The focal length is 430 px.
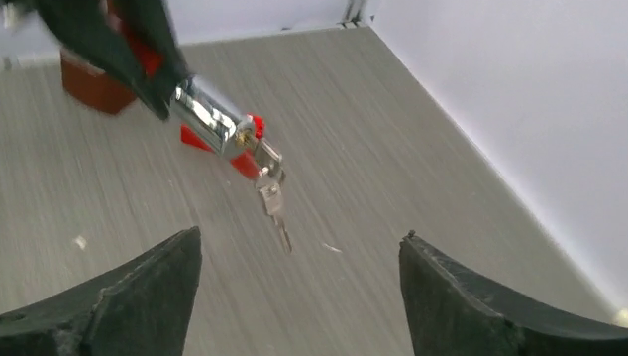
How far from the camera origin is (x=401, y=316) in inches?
19.89

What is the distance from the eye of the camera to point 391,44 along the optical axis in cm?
87.2

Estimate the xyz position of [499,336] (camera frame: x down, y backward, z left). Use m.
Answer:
(0.027, -0.072, -0.032)

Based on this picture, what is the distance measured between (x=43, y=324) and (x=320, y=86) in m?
0.695

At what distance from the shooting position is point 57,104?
0.585 metres

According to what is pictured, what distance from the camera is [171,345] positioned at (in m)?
0.118

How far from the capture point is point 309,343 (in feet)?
1.509

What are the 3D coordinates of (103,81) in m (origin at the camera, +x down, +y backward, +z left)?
(-0.124, -0.551, 0.273)

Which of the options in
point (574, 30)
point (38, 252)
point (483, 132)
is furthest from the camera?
point (483, 132)

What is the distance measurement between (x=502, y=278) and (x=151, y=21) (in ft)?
1.751

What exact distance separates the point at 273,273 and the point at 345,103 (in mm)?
339

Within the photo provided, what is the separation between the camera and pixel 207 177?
56.7 cm

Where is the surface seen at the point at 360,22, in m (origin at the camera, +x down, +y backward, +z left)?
(-0.330, -0.922, -0.097)

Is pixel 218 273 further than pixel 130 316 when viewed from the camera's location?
Yes

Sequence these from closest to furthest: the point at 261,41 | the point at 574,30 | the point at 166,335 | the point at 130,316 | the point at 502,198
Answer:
1. the point at 130,316
2. the point at 166,335
3. the point at 574,30
4. the point at 502,198
5. the point at 261,41

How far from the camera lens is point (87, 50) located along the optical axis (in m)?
0.211

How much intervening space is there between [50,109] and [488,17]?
0.658 metres

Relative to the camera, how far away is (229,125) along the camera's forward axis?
21.0 centimetres

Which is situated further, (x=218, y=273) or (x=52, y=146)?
(x=52, y=146)

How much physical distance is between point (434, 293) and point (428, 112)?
0.690 metres

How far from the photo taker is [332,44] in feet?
2.705

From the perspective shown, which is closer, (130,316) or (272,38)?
(130,316)

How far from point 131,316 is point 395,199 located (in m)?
0.550
